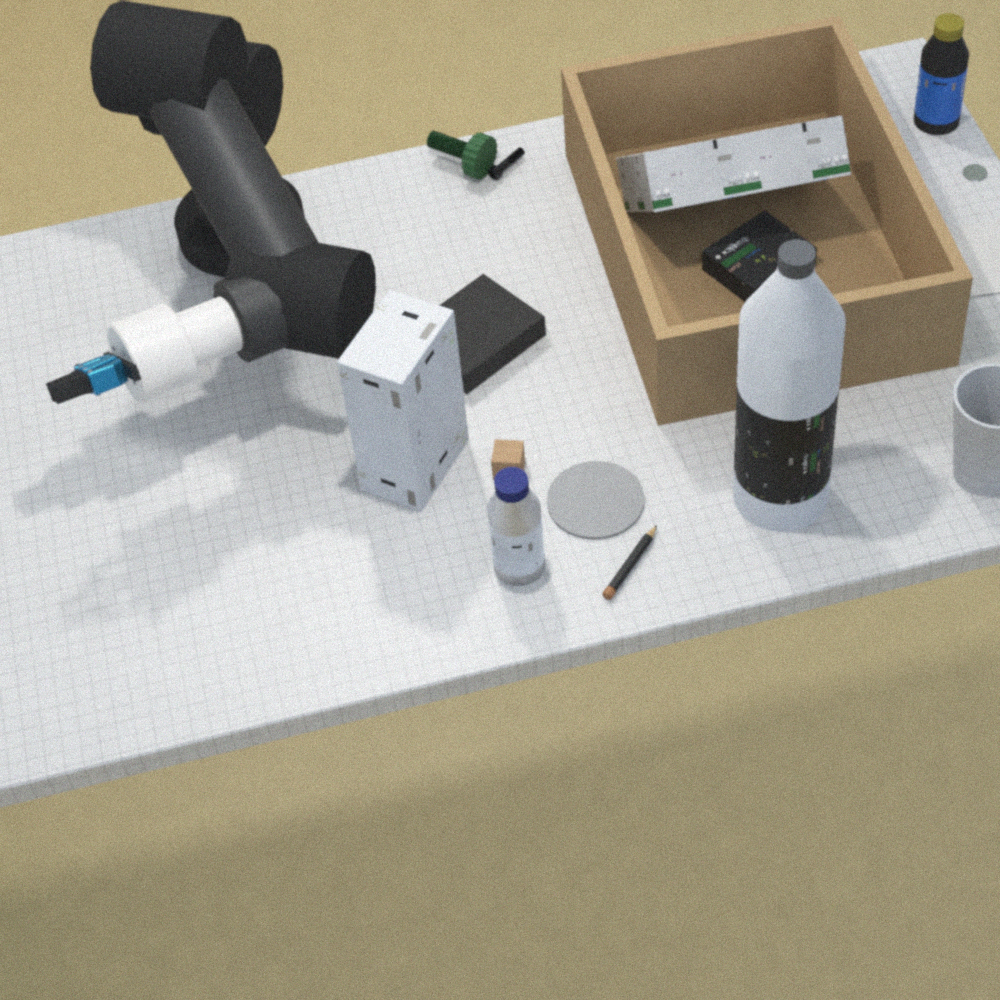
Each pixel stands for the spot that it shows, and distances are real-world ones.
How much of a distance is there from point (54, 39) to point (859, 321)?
7.247ft

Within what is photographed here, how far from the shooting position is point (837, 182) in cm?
211.2

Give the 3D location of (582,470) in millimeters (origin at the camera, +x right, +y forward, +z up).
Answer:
(78, 1888, 28)

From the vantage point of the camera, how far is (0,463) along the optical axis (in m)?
1.947

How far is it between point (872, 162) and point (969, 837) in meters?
0.918

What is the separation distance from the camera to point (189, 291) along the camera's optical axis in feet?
6.819

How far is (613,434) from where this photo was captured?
191.9 cm

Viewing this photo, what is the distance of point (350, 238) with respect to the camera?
6.929 ft

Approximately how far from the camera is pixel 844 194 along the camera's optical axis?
2.100 meters

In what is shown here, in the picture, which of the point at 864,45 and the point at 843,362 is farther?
the point at 864,45

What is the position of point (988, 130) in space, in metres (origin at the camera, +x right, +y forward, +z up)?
(0.808, 3.318, 0.611)

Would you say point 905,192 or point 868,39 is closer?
point 905,192

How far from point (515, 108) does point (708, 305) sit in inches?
59.34

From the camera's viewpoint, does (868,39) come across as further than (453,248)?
Yes

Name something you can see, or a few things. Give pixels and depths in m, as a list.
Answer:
- box [734,165]: 1.943 m
- bottle [787,394]: 1.686 m

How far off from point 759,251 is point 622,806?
0.853 m

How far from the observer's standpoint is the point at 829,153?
1951 mm

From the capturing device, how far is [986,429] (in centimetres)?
175.7
